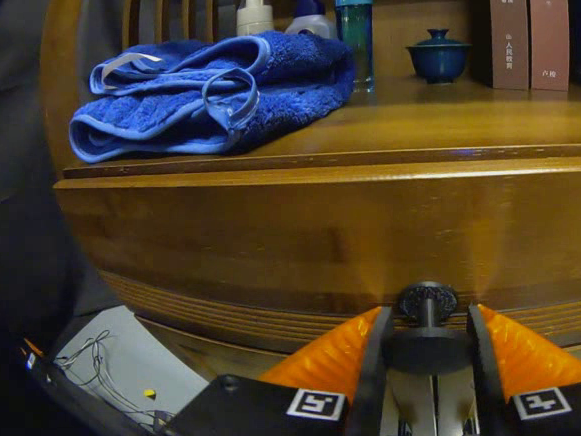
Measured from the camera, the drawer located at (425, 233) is 0.11 m away.
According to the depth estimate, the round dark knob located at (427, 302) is 0.12 m from the camera.
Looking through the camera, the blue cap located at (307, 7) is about 0.30 m away.
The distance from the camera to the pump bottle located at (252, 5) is 0.30 m.
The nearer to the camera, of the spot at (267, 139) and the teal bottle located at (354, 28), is the spot at (267, 139).
